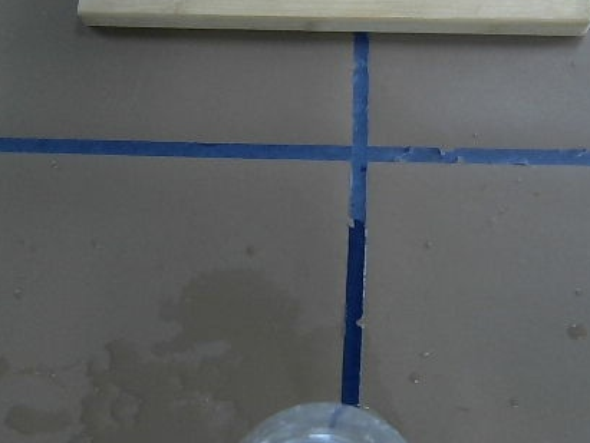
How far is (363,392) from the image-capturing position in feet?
1.238

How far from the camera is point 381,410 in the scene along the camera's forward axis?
14.73 inches

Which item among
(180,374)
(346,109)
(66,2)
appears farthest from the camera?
(66,2)

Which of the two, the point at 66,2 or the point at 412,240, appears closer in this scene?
the point at 412,240

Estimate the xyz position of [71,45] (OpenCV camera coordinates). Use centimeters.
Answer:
(-15.2, -12.0, 44.9)

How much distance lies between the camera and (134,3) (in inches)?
17.01

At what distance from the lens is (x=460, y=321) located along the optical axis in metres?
0.381

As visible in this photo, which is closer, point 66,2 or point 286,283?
point 286,283

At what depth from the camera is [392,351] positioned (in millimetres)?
381

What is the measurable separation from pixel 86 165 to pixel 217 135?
0.086 meters

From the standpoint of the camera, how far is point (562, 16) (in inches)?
15.78

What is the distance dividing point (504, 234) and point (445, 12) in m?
0.144

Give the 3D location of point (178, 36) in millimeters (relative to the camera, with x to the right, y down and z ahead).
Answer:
(-78, -124, 442)

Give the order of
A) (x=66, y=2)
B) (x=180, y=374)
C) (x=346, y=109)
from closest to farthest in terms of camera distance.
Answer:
(x=180, y=374), (x=346, y=109), (x=66, y=2)

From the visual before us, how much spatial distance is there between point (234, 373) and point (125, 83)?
20.1 cm

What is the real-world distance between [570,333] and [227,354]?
195 millimetres

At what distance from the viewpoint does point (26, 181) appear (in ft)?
1.406

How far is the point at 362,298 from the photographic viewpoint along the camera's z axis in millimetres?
389

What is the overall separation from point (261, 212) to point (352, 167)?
0.205ft

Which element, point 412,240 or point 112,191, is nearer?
point 412,240

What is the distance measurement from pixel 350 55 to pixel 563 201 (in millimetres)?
160

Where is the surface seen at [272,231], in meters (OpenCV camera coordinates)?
(-0.014, 0.006, 0.404)

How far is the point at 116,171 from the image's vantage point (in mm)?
424
